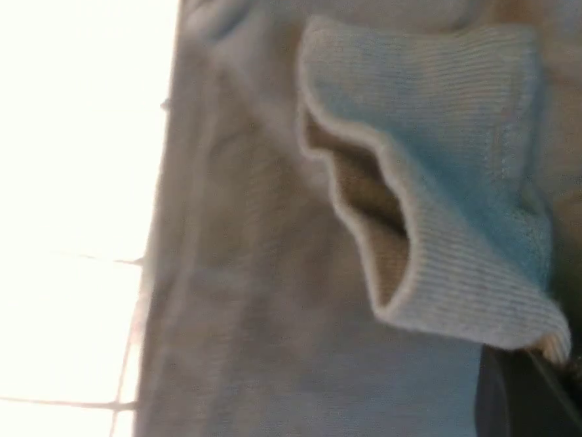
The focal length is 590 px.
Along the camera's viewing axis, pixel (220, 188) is 14.7 cm out.
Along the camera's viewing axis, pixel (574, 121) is 13.0 cm out.
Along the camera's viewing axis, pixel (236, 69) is 14.0 cm out.
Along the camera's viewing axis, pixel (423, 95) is 12.5 cm out.
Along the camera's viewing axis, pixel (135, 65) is 14.2 cm out.
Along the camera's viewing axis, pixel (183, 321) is 15.1 cm out.
